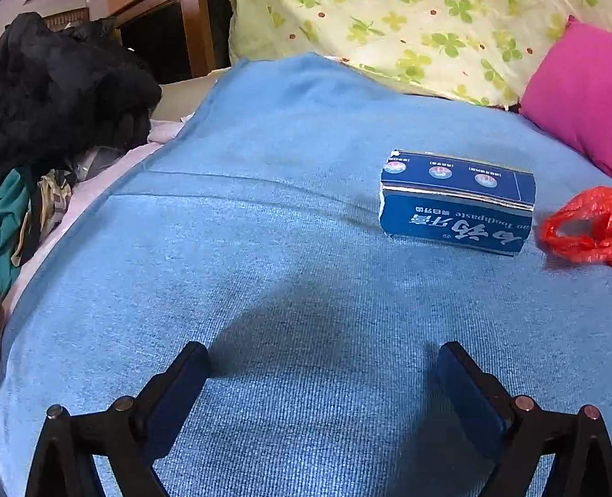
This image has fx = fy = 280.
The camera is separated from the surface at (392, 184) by 5.2in.
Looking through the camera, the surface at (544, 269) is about 5.1in away.
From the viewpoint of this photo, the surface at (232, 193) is 8.6in away.
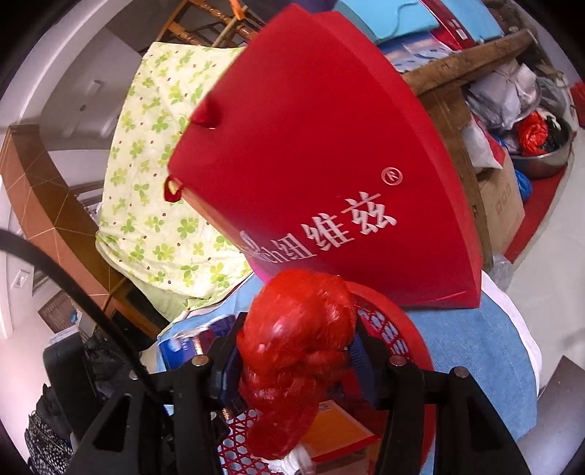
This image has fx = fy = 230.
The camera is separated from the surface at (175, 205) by 41.0in.
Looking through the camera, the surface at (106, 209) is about 39.6in away.
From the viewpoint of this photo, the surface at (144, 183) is 38.8in away.
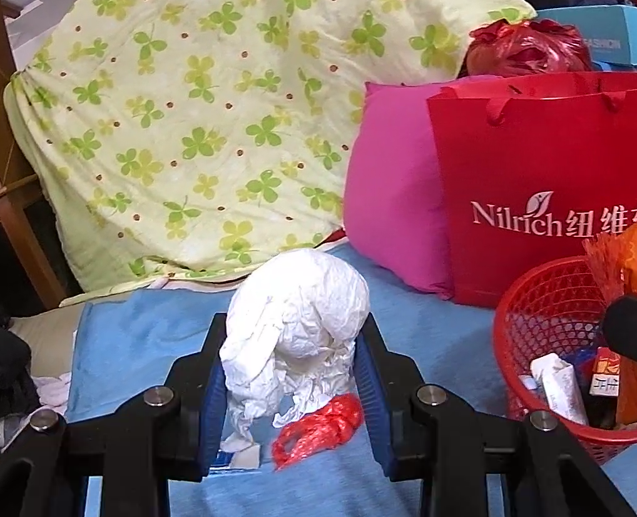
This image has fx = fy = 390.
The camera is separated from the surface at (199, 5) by 37.9in.
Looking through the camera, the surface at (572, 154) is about 13.8in away.
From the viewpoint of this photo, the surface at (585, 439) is 8.8in away.
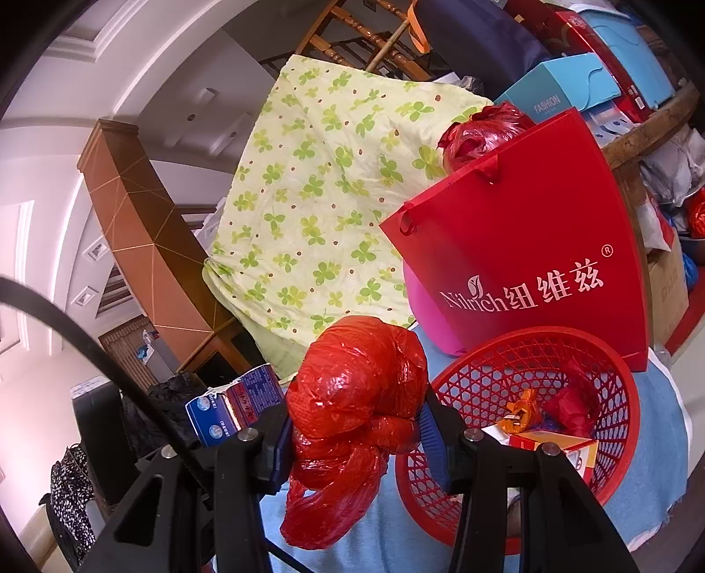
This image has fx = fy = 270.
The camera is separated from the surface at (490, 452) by 2.5in.
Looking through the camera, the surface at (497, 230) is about 9.9in away.
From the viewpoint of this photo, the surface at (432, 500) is 8.6in away.
